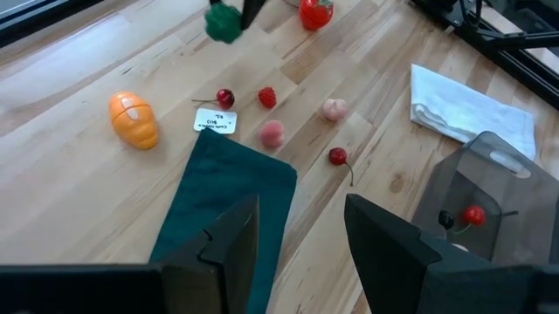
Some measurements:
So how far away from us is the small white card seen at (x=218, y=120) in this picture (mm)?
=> around 356 millimeters
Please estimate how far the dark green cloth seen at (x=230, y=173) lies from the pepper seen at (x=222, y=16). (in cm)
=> around 18.1 centimeters
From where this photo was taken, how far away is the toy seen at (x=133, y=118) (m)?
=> around 0.298 meters
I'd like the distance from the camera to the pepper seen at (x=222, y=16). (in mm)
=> around 324 millimeters
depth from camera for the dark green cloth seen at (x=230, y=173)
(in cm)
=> around 32.2 centimeters
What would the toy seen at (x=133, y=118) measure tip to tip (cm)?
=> around 6.6 centimeters
